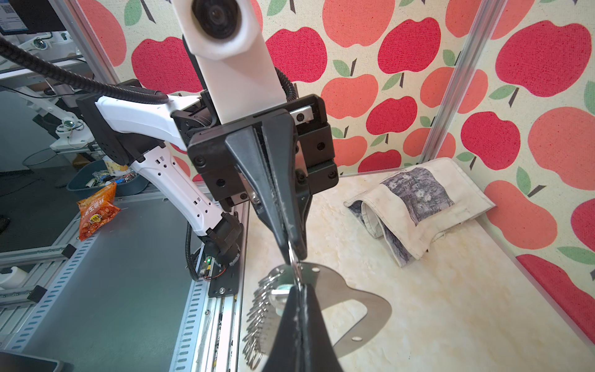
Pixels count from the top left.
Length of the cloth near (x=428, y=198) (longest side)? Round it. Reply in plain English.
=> From one end to the other, the cloth near (x=428, y=198) is roughly 35 cm.
